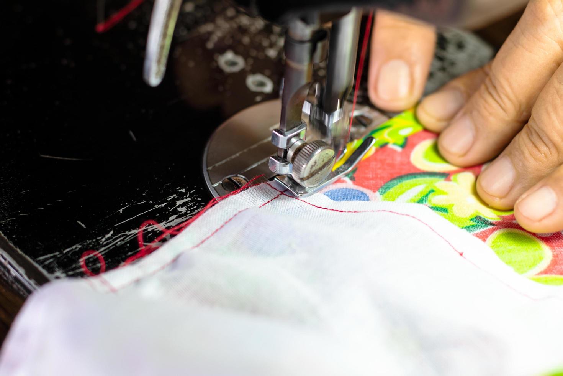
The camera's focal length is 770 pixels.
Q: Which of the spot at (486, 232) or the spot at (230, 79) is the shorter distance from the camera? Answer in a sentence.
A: The spot at (486, 232) is closest.
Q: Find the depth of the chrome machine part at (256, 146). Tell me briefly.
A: Somewhere near 208 mm.
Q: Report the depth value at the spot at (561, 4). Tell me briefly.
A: 195 mm.
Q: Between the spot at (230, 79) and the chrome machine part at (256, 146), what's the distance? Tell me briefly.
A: Approximately 37 mm.
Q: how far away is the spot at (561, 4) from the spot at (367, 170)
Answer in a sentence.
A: I get 64 mm.
